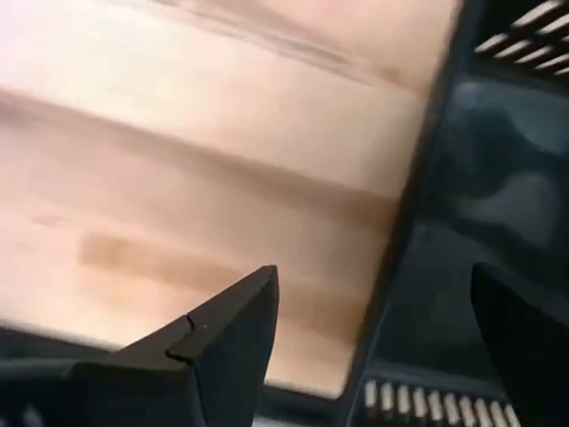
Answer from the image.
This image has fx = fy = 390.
The black basket at [549, 202] lies roughly 8.3 cm from the fingertips.
